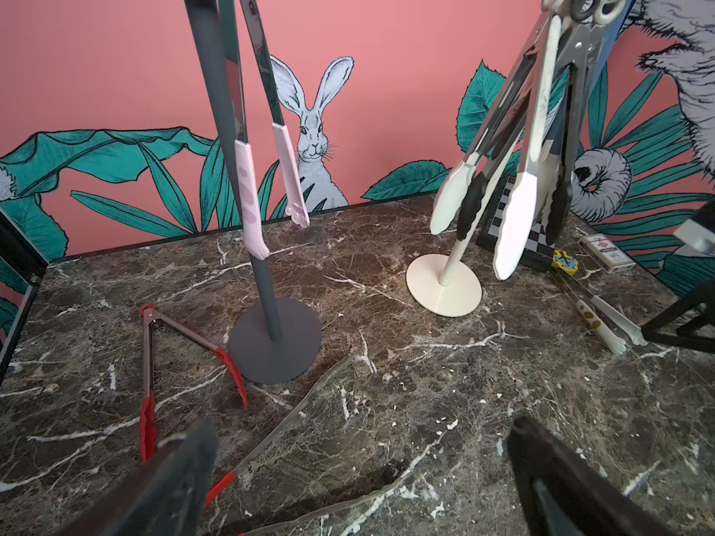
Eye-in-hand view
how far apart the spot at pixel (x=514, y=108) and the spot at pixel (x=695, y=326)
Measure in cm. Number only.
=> 30.9
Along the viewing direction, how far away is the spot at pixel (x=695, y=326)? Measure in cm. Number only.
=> 33.9
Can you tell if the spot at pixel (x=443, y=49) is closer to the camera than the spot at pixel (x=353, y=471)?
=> no
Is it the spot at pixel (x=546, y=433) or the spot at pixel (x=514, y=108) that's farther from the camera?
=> spot at pixel (x=514, y=108)
